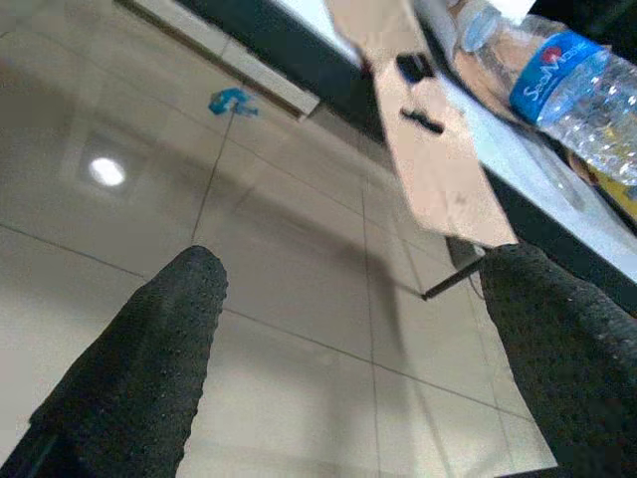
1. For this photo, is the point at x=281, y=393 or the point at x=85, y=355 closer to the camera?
The point at x=85, y=355.
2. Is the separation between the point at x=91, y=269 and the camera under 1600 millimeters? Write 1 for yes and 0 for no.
1
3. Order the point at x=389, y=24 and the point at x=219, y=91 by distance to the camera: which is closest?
The point at x=389, y=24.
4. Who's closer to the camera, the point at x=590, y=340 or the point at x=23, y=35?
The point at x=590, y=340.
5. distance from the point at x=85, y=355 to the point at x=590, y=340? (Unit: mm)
About 80 millimeters.
